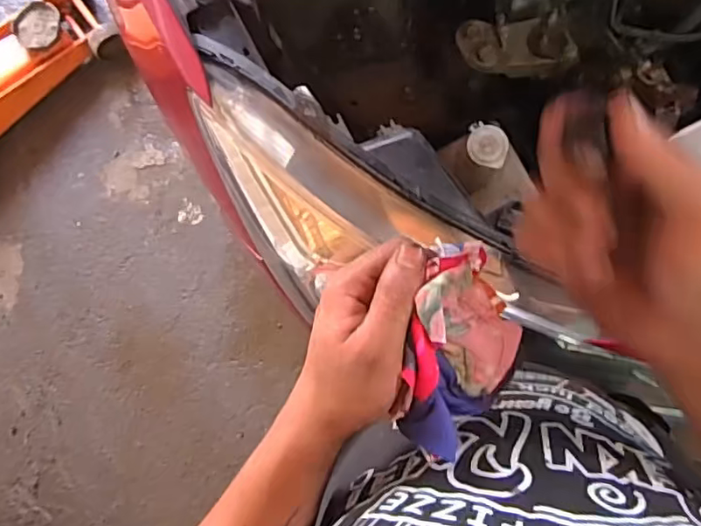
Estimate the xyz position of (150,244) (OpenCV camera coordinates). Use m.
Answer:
(-0.504, -0.047, 1.458)

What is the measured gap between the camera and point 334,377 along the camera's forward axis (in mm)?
301

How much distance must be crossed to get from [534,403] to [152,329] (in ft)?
4.00

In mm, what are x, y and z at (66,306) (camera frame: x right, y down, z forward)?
(-724, 110, 1475)

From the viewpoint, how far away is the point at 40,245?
4.903ft

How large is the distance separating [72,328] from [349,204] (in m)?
1.15

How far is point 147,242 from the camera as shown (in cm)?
146.2

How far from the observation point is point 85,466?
4.673 ft

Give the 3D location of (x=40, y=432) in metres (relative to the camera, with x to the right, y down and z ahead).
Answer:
(-0.774, 0.422, 1.443)

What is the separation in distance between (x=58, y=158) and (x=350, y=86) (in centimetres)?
109.4

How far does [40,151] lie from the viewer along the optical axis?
1.53 m

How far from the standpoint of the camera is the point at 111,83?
1.50 meters

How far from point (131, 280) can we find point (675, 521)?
137.1cm

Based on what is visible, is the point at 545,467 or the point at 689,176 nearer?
the point at 689,176

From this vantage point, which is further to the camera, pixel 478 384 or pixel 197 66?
pixel 197 66

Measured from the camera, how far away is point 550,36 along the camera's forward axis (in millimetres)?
711

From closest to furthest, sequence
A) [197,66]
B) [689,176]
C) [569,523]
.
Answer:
[689,176]
[569,523]
[197,66]

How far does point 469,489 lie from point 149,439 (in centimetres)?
125.8

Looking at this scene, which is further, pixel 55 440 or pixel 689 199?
pixel 55 440

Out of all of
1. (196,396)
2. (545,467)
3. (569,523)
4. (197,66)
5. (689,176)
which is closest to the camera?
(689,176)

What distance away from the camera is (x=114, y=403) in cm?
142.0

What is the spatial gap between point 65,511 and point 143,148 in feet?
3.02

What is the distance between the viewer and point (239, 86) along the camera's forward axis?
0.57 metres
